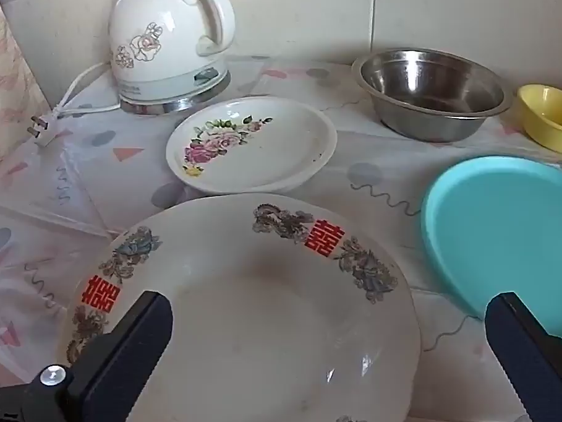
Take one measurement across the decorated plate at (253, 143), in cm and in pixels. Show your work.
Real size ≈ 15.8 cm
Edges: (166, 149), (336, 140)
Size in the image = √((336 - 166)² + (149 - 140)²) = 170 px
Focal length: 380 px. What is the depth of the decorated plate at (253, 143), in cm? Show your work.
Depth = focal length × real size / size in the image = 380 × 15.8 / 170 = 35.3 cm
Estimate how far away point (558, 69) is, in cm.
48.1
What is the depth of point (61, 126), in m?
0.40
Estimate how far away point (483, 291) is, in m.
0.24
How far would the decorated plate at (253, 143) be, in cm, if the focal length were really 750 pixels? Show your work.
Depth = focal length × real size / size in the image = 750 × 15.8 / 170 = 69.7 cm
